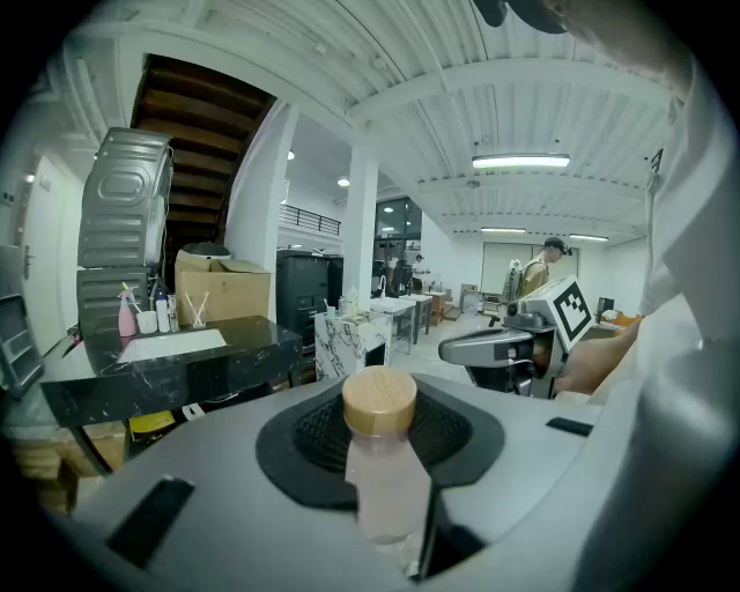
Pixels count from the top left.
Question: What depth would a depth sensor at the camera report for pixel (502, 226) in feet? Tell me briefly.
Answer: Estimated at 12.6 ft.

Question: How far does pixel (502, 226) sit from pixel (339, 326) in feet? Tell me briefly.
Answer: Looks like 16.2 ft.

Question: closer to camera: pixel (256, 257) or pixel (497, 338)? Tell me briefly.
Answer: Pixel (497, 338), it seems.

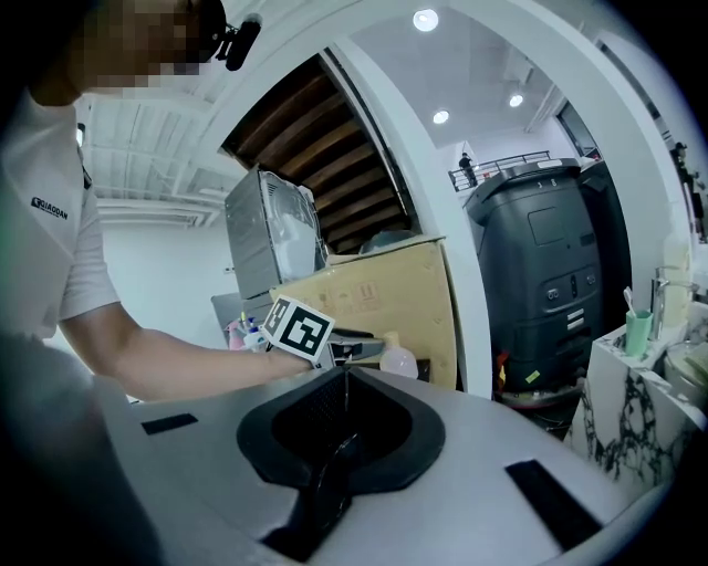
Question: What depth would a depth sensor at the camera report for pixel (377, 202) in feet? Tell me briefly.
Answer: Estimated at 6.3 ft.

Question: How far does pixel (337, 387) sit from pixel (476, 205) in feet? Tell me briefly.
Answer: Looks like 2.8 ft.

Question: closer to camera: pixel (352, 160) or pixel (476, 205)? Tell me briefly.
Answer: Pixel (476, 205), it seems.

